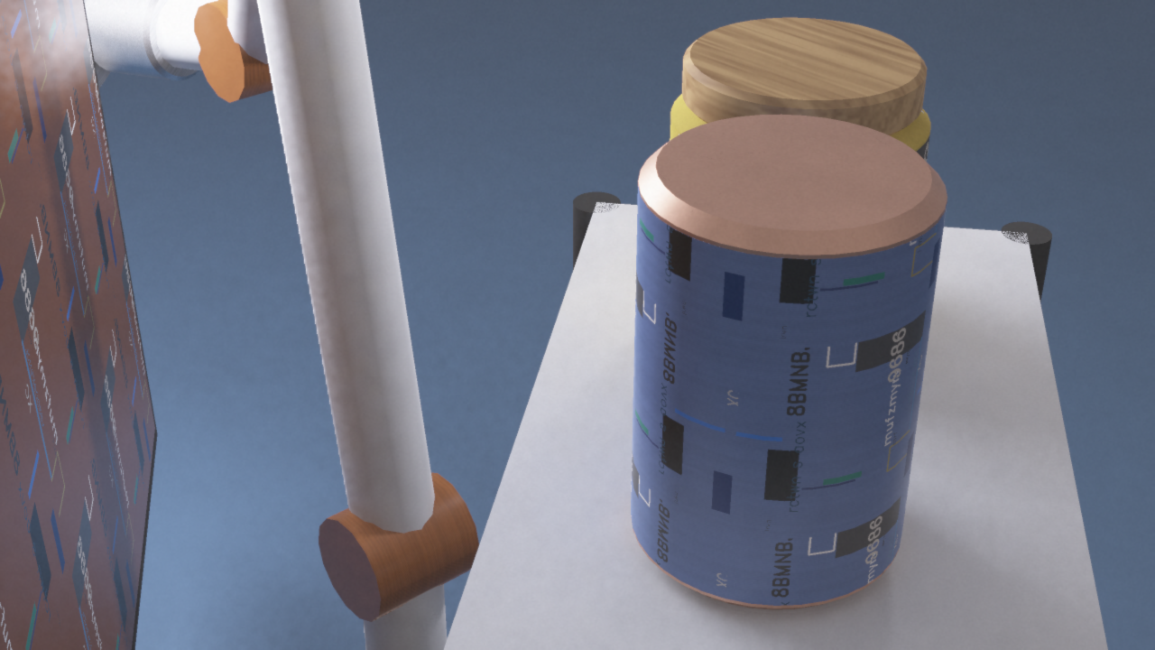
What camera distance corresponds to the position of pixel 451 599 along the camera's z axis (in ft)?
3.477

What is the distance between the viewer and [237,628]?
1.035 meters

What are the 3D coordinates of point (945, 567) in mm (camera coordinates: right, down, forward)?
(99, 65, 412)

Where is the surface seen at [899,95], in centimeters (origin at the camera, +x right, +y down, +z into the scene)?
(9.5, -6.8, 45.4)

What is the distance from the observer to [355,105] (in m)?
0.735

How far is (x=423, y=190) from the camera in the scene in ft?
5.312

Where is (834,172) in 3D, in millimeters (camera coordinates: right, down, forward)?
(61, -36, 368)

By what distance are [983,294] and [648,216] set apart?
0.218 metres

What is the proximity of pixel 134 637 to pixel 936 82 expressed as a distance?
1333mm

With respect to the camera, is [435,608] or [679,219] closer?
[679,219]

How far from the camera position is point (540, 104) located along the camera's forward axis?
1820mm

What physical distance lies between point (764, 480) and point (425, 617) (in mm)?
519

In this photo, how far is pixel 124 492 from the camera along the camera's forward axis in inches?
32.94

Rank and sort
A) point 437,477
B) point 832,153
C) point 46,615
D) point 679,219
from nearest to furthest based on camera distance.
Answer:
point 679,219, point 832,153, point 46,615, point 437,477

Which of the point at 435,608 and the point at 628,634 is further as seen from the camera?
the point at 435,608

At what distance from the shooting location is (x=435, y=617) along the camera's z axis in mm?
866

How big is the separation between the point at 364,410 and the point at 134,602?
17.4 centimetres

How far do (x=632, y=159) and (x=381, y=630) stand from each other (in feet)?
2.997

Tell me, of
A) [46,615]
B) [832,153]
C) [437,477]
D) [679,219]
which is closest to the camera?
[679,219]

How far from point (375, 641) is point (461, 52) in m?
1.219

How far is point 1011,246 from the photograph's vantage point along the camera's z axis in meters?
0.571

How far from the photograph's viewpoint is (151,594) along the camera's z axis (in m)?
1.065
